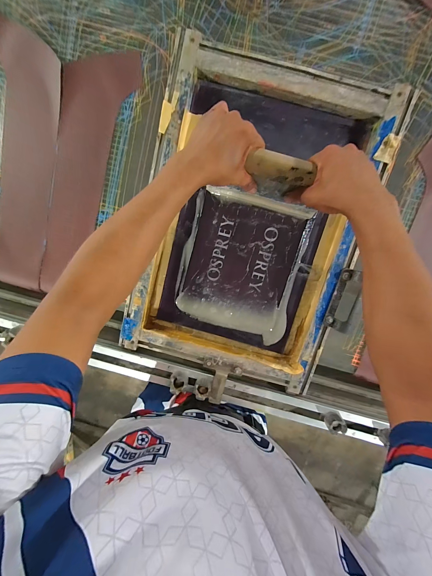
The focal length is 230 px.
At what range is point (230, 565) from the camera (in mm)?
148

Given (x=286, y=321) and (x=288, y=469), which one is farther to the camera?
(x=286, y=321)

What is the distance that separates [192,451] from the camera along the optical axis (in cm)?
22.8

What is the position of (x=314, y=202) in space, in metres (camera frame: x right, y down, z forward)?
(0.135, -0.117, 0.314)

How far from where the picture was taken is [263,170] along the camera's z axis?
33.5 centimetres

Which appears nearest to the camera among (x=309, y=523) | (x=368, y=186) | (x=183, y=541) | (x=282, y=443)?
(x=183, y=541)

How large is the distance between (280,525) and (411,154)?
567 mm

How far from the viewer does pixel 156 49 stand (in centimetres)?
39.9

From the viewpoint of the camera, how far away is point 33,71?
0.41m

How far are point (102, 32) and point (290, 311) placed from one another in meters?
0.60

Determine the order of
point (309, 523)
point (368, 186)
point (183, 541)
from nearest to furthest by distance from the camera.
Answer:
1. point (183, 541)
2. point (309, 523)
3. point (368, 186)

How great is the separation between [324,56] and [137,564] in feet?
2.16

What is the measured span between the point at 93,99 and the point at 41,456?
0.53 m

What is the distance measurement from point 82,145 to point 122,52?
0.562ft

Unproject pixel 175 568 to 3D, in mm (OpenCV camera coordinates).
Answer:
(-25, 171, 142)

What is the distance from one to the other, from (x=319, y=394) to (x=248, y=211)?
41.0cm

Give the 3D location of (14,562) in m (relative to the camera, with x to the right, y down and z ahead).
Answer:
(-0.117, 0.159, 0.135)

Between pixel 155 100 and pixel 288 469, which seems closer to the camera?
pixel 288 469

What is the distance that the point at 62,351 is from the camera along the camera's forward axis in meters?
0.22

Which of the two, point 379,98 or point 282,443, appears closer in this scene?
point 379,98

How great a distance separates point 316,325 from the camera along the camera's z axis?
449 millimetres

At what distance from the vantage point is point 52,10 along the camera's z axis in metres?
0.39

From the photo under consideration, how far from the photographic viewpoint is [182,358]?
0.48m
